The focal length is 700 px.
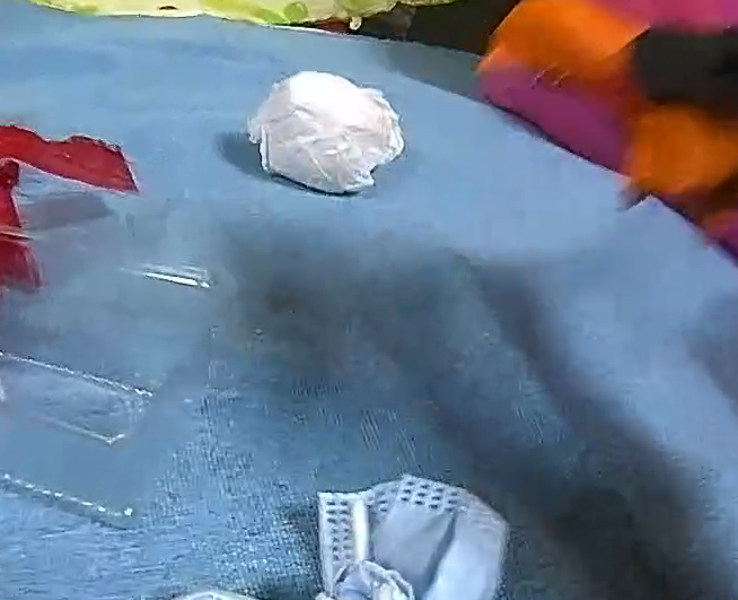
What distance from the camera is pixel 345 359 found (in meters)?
0.214

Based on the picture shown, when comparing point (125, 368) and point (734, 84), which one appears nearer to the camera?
point (734, 84)

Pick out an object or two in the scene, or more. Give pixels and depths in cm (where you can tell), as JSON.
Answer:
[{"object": "white paper ball", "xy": [326, 130], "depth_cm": 28.7}, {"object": "clear plastic tray", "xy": [60, 391]}, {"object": "blue blanket", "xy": [590, 391], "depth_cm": 23.8}]

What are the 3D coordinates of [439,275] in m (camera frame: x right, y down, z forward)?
(0.027, -0.010, 0.271)

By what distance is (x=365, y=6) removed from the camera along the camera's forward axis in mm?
798

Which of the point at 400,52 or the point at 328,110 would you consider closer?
the point at 328,110

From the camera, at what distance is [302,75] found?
28.7 cm

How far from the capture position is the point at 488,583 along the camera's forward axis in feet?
0.424

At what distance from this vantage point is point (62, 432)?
0.164m

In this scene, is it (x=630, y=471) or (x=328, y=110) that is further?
(x=328, y=110)

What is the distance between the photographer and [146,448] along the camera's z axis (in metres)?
0.167

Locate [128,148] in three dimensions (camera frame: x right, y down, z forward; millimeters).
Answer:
(-108, -74, 304)

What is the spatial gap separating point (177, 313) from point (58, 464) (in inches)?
2.76

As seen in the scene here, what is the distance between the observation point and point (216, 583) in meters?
0.141

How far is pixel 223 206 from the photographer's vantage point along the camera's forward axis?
0.278 metres

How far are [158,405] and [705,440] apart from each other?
19.9 centimetres

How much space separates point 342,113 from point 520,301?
10.6 cm

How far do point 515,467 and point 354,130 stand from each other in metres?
0.162
